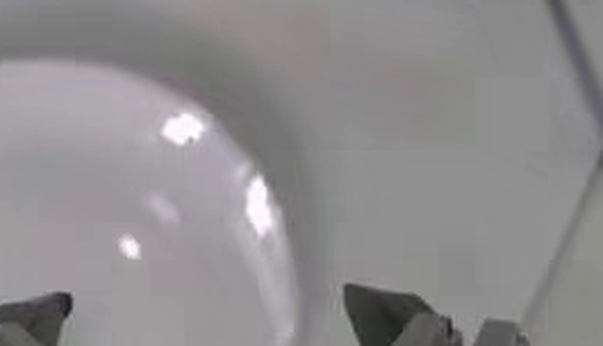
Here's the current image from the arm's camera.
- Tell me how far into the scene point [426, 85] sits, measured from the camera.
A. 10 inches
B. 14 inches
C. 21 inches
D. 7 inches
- C
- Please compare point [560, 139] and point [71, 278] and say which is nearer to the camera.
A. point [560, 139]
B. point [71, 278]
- B
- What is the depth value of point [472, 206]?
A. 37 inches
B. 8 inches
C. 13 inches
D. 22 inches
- D
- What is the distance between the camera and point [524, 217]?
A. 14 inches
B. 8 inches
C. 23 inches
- C
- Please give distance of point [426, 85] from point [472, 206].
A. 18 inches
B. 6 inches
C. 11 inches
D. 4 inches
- D
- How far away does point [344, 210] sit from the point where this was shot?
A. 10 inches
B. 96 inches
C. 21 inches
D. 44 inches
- C
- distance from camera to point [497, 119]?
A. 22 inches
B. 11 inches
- A
